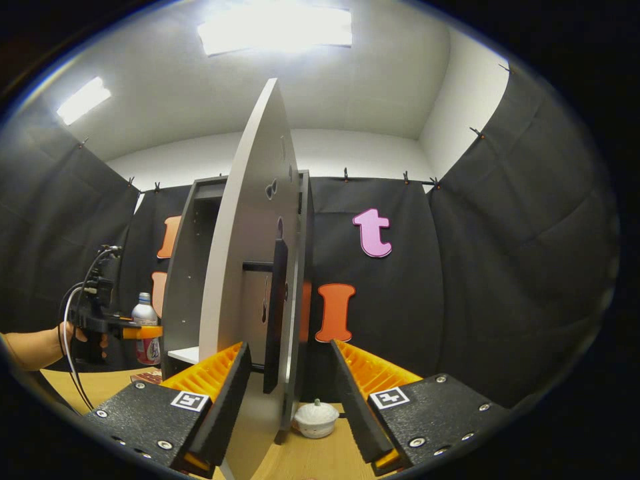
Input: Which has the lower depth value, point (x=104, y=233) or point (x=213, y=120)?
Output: point (x=104, y=233)
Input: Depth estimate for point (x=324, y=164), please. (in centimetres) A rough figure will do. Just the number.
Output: 155
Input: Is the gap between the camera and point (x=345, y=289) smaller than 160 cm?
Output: Yep
